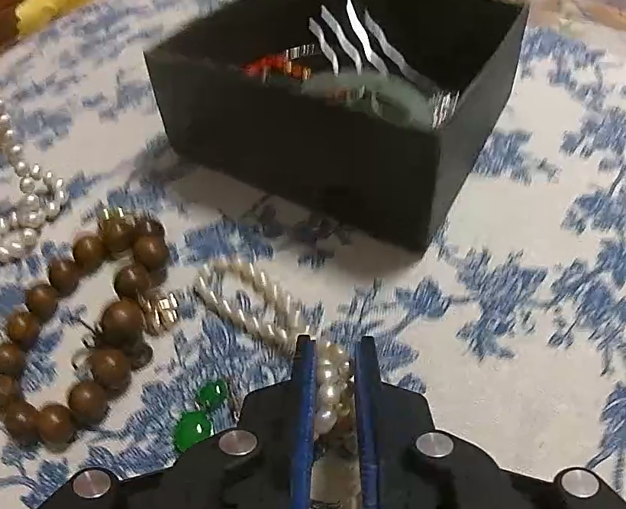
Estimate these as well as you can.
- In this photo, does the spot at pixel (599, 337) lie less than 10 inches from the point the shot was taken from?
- Yes.
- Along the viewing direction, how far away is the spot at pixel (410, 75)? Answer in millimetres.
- 230 millimetres.
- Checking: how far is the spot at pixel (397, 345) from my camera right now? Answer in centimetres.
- 14.8 centimetres.
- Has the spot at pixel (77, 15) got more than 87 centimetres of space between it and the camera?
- No.
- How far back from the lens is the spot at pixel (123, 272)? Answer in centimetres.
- 15.2 centimetres.
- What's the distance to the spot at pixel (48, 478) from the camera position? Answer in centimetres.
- 12.4 centimetres.
